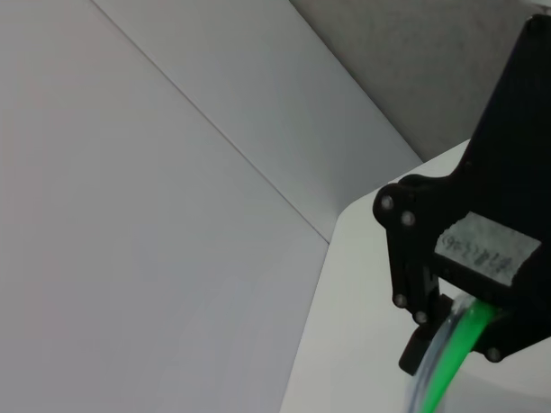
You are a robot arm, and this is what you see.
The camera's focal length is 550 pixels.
the surface at <362, 300> z-depth - 20 inches
camera-to-surface at <454, 67> distance - 25 inches
the surface at <127, 374> compared to the surface at <318, 56>, nearer - the surface at <127, 374>
